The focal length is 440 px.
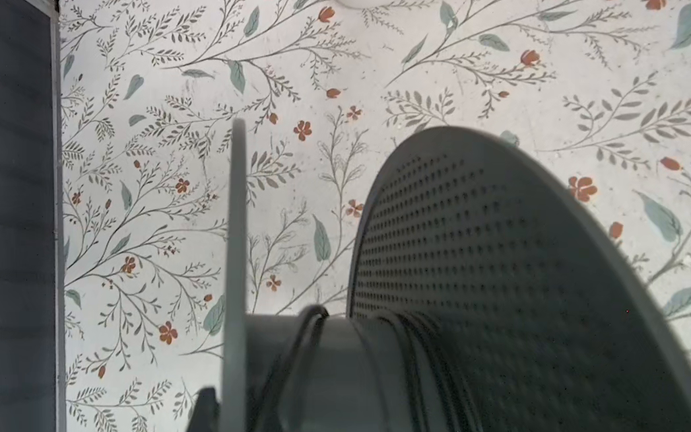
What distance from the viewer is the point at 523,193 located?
0.357ft

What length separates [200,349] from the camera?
0.38 metres

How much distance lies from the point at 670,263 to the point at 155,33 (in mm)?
461

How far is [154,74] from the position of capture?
43.6 cm

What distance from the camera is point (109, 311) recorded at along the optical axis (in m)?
0.40

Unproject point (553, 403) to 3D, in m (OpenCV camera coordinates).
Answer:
(0.036, 0.031, 0.099)

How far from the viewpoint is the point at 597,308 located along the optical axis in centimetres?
9.1

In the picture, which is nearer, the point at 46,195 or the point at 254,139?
the point at 254,139

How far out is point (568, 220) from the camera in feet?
0.32

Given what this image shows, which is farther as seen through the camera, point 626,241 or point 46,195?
point 46,195

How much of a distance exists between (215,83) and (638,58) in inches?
12.74

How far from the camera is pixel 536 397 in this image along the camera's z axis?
0.338ft

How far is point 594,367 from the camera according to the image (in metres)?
0.09

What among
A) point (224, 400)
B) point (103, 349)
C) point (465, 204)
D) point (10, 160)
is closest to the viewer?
point (224, 400)

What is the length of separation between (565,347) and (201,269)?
0.34 m

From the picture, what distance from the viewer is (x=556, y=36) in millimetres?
357

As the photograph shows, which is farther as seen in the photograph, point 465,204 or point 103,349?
point 103,349

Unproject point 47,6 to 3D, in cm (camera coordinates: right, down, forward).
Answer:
(-42.9, -28.4, 53.7)

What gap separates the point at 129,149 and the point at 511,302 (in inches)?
16.47

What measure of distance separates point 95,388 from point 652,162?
46.1cm

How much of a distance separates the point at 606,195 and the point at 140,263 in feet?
1.20

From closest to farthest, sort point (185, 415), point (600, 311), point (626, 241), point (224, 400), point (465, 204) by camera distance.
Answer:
point (224, 400), point (600, 311), point (465, 204), point (626, 241), point (185, 415)

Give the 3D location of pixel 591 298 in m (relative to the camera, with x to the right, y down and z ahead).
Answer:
(0.040, 0.012, 0.092)
